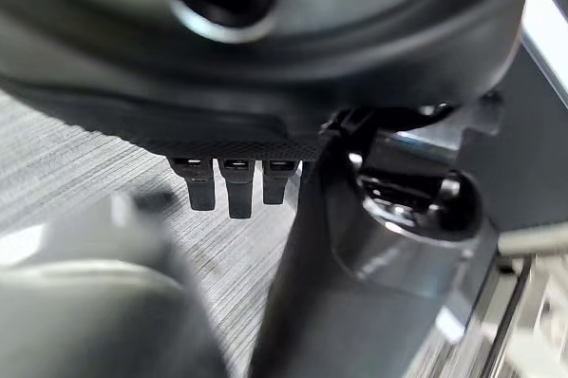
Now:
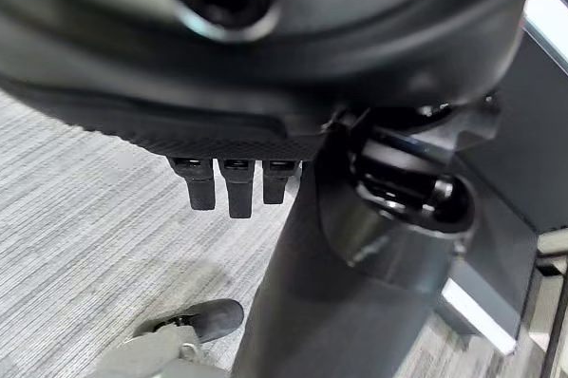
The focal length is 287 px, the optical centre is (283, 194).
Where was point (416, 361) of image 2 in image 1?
hidden
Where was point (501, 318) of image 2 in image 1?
[455, 309]
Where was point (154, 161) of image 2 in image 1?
hidden
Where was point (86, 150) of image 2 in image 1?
hidden
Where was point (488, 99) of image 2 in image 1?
on the gripper
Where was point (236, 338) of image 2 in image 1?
hidden
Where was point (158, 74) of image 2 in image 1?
on the gripper
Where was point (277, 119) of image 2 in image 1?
on the gripper
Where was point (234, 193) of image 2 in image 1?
on the gripper
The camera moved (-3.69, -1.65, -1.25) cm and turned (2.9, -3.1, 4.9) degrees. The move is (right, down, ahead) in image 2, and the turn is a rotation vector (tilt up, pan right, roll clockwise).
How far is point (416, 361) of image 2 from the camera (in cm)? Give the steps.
In image 1: hidden, so can't triangulate
Depth ≈ 72.1 cm
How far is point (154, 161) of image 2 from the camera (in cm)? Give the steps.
In image 1: hidden, so can't triangulate
Depth ≈ 64.3 cm
